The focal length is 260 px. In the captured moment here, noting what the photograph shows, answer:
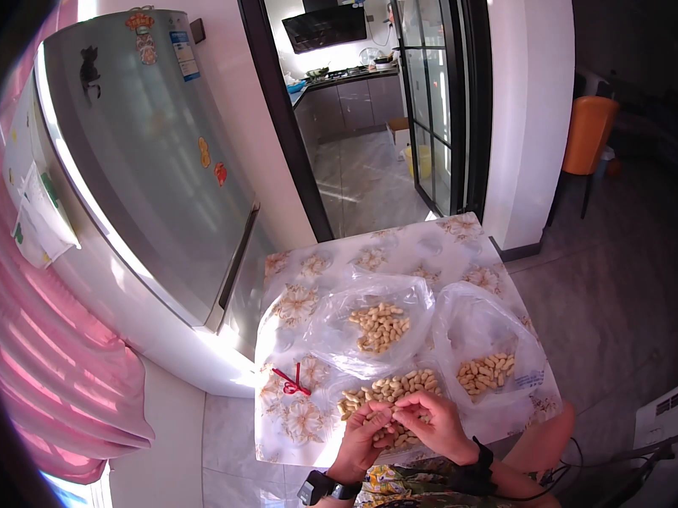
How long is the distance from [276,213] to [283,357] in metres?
0.650

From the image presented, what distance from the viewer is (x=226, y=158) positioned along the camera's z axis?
843 mm

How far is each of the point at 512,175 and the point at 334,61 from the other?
100.48 inches

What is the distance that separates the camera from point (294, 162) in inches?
35.58

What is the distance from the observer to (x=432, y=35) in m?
1.977

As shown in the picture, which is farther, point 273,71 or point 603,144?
point 603,144

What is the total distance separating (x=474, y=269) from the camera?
0.573 m

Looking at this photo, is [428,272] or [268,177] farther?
[268,177]

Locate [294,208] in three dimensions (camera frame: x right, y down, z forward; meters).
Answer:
(-0.185, -0.183, 1.036)

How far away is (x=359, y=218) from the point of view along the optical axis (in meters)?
1.749

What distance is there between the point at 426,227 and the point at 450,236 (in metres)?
0.078

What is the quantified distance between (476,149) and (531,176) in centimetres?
26.5

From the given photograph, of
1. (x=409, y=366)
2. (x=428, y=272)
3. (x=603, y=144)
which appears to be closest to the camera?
(x=409, y=366)

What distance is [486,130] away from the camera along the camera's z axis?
2.579 ft

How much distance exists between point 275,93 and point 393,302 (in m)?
0.728

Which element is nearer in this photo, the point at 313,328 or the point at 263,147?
the point at 313,328

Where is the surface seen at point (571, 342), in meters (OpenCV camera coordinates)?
(0.977, 0.394, 0.726)

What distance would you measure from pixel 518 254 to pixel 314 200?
1061mm

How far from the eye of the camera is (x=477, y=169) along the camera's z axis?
93.9 centimetres

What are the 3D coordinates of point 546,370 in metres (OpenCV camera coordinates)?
(0.398, 0.237, 0.347)

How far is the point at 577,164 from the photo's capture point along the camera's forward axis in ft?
2.870

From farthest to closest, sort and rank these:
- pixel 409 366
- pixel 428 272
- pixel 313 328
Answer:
1. pixel 428 272
2. pixel 313 328
3. pixel 409 366

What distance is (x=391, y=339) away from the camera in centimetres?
47.7
